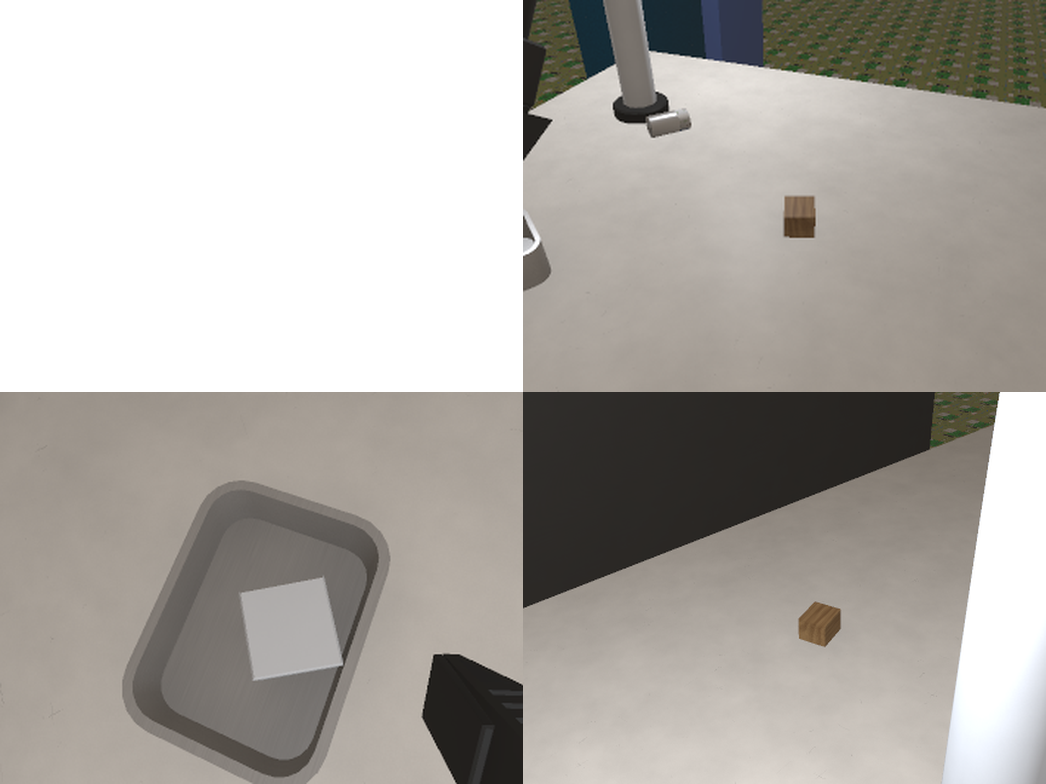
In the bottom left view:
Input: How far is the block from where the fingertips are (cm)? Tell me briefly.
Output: Approximately 8.5 cm.
